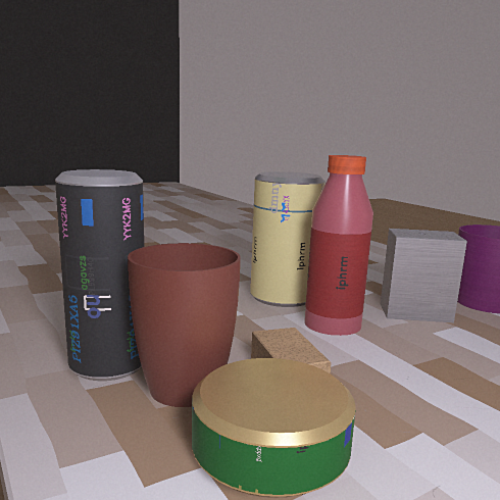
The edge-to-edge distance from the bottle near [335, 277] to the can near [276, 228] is 22 millimeters.
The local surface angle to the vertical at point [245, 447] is 1 deg.
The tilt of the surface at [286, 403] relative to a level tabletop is 0 deg.
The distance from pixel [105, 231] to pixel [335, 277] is 191 millimeters.
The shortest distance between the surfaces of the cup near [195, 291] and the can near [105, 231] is 5 millimeters.
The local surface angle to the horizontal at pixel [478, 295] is 82 deg.
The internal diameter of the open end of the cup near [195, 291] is 64 millimeters.
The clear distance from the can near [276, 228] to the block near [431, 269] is 64 millimeters.
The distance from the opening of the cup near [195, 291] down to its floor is 87 millimeters.
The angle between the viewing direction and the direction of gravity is 76 deg.
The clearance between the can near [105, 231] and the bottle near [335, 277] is 145 millimeters.
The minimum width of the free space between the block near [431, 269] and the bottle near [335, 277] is 31 millimeters.
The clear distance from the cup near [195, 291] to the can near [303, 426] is 9 millimeters.
